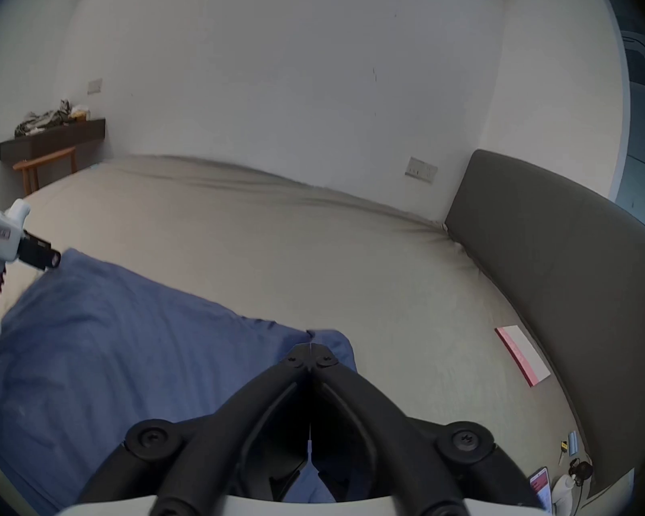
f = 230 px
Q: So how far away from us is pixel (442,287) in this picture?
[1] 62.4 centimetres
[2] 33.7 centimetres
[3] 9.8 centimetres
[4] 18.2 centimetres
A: [1]
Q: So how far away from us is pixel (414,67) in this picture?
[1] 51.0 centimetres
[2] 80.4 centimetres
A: [2]
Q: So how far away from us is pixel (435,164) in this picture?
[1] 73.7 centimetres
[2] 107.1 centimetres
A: [2]
